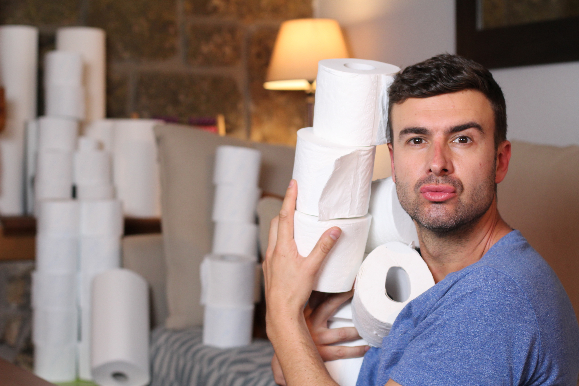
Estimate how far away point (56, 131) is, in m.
2.152
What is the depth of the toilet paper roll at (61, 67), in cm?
218.8
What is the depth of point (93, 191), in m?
2.141
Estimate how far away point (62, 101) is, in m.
2.193
